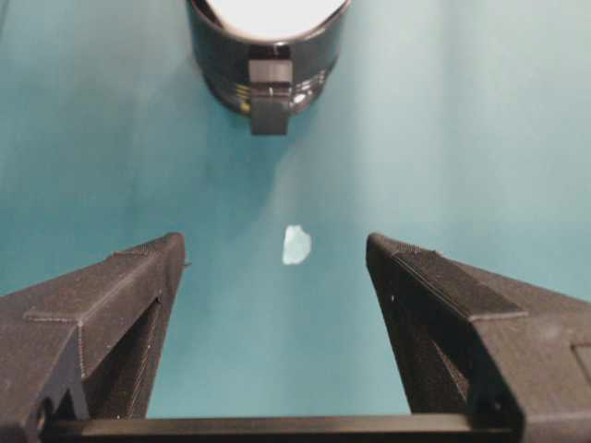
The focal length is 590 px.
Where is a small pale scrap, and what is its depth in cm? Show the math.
Position in the image: (297, 245)
Endpoints: (296, 224), (296, 265)
Span in pixels = 265 - 224 = 41 px
Actual span ≈ 1.9 cm
Distance = focal length · actual span / span in pixels = 590 · 1.9 / 41 = 27.3 cm
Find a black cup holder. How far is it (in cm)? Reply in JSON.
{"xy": [267, 65], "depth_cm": 21.8}
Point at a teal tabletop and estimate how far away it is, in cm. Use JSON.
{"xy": [481, 137], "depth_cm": 28.7}
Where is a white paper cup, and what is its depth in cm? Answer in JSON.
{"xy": [272, 14], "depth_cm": 21.7}
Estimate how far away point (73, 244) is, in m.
0.260
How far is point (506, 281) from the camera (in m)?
0.117
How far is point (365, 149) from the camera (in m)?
0.282
